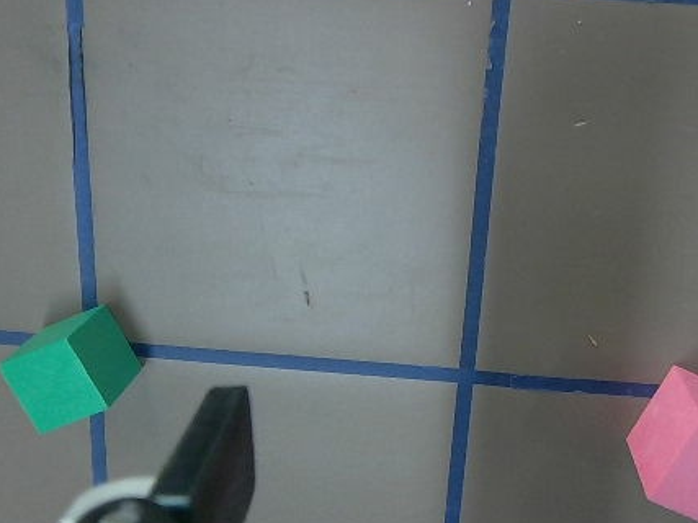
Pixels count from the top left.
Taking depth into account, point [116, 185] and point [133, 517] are fifteen inches apart.
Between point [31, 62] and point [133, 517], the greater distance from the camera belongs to point [31, 62].
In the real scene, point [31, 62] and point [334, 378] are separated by ten inches, point to point.
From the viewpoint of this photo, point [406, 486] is twenty inches away.
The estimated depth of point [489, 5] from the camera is sixteen inches.
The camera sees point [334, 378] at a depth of nineteen inches.
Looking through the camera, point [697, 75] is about sixteen inches away.
